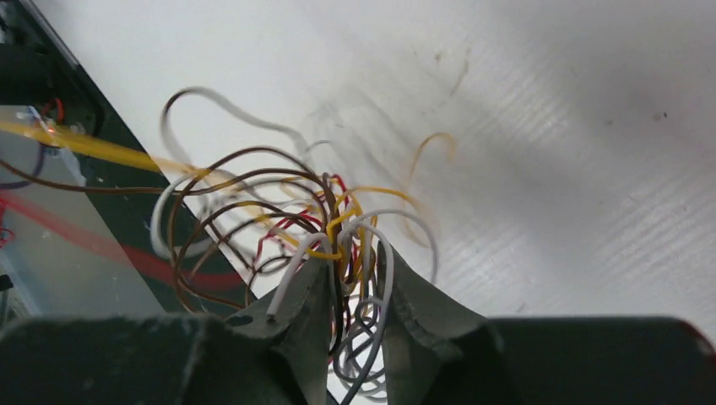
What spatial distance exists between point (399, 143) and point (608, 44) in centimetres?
10.6

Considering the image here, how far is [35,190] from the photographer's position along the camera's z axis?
1.645 ft

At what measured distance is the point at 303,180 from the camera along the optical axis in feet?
0.84

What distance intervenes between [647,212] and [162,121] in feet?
1.16

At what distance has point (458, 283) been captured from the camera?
0.696 ft

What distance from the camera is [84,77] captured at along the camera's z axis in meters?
0.38

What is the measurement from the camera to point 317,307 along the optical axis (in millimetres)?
87

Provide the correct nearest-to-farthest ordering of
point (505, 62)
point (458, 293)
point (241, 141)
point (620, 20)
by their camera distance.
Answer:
point (620, 20) → point (505, 62) → point (458, 293) → point (241, 141)

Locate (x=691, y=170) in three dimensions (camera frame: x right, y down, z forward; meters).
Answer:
(0.138, -0.015, 0.149)

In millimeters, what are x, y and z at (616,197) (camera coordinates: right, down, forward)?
(117, -4, 164)

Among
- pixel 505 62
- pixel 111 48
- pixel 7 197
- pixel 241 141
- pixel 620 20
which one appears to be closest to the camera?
pixel 620 20

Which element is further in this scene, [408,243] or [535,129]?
[408,243]

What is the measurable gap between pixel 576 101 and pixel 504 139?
3.5 cm

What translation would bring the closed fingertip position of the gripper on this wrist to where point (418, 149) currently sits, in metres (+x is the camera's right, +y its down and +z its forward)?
(0.035, -0.050, 0.058)

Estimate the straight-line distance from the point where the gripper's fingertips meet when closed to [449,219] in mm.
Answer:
78

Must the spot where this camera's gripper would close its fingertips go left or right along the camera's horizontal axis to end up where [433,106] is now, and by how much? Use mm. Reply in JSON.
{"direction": "right", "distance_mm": 42}

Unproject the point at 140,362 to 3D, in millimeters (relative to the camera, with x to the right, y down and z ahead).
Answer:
(-19, 13, 31)

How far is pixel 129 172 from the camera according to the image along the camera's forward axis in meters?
0.37

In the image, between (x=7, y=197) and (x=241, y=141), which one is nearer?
(x=241, y=141)

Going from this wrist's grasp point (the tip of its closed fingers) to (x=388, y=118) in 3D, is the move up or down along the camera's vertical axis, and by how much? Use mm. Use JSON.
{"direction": "up", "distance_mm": 69}

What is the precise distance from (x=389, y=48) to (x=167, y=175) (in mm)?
242

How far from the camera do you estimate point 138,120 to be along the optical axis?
1.119ft

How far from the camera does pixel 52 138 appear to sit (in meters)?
0.43

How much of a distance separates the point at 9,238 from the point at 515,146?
30.91 inches

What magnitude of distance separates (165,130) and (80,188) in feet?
0.65

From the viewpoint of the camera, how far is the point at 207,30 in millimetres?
271

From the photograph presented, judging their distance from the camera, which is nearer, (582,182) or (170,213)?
(582,182)
